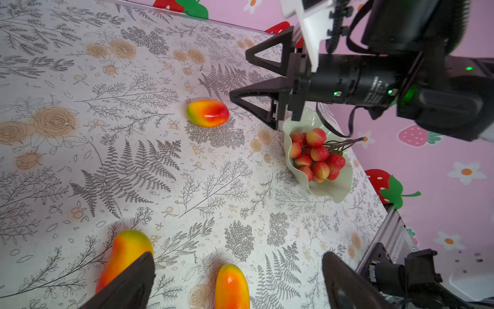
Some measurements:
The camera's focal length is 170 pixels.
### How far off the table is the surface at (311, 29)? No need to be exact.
It's 236 millimetres up.

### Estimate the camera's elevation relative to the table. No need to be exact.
The camera is at 292 millimetres.

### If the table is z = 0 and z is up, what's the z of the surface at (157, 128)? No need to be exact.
Its height is 0 millimetres.

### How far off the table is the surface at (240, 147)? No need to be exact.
It's 0 millimetres up.

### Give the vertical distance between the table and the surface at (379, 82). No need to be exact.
It's 244 millimetres up.

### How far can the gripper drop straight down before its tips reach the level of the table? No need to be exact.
The drop is 198 millimetres.

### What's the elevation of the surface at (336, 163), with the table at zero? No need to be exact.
Its height is 71 millimetres.

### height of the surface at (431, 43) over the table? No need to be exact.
Its height is 285 millimetres.

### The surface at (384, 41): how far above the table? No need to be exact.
Its height is 265 millimetres.

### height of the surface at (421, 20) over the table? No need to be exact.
Its height is 288 millimetres.

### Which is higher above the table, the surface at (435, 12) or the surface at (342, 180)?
It's the surface at (435, 12).

